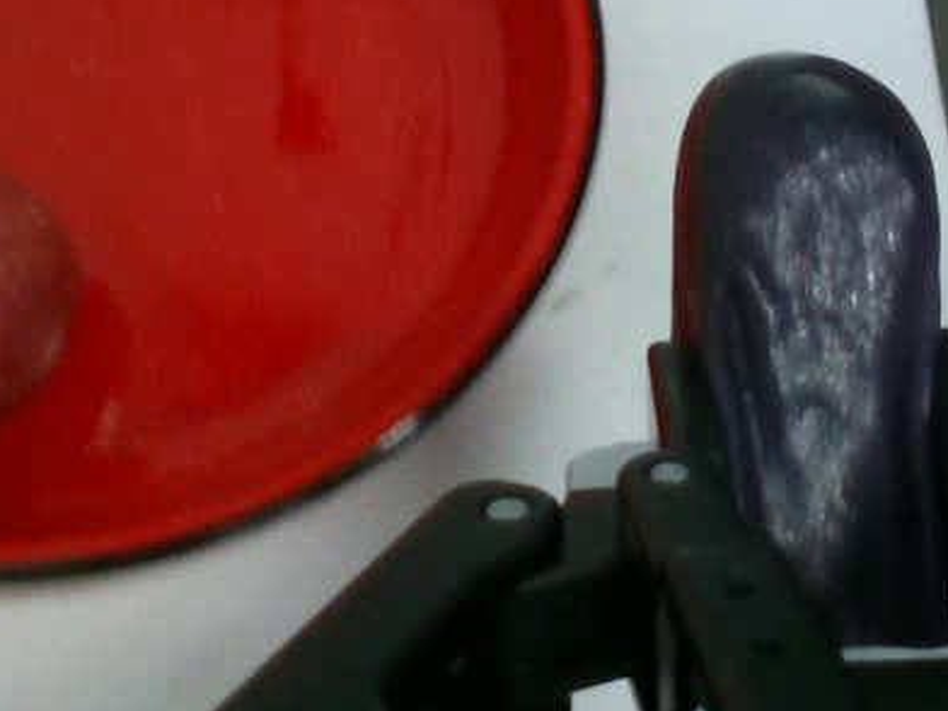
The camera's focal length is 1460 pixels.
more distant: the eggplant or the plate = plate
